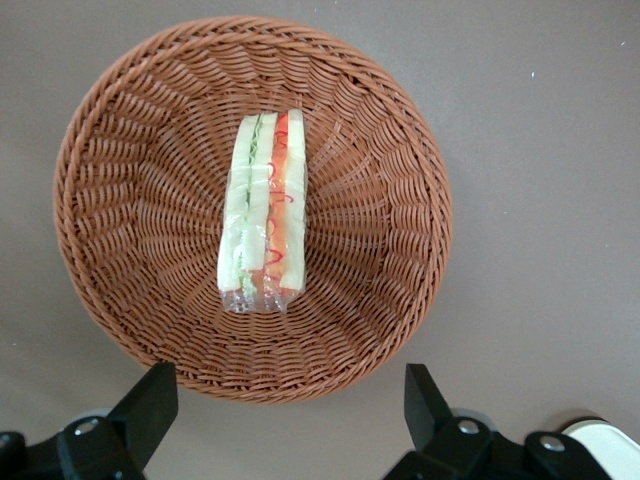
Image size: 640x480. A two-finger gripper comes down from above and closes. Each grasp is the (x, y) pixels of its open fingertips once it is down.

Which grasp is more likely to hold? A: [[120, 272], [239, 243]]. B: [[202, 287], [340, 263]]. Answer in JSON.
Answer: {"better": "B", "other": "finger_hits_object"}

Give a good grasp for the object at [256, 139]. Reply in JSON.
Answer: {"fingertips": [[213, 249], [315, 241]]}

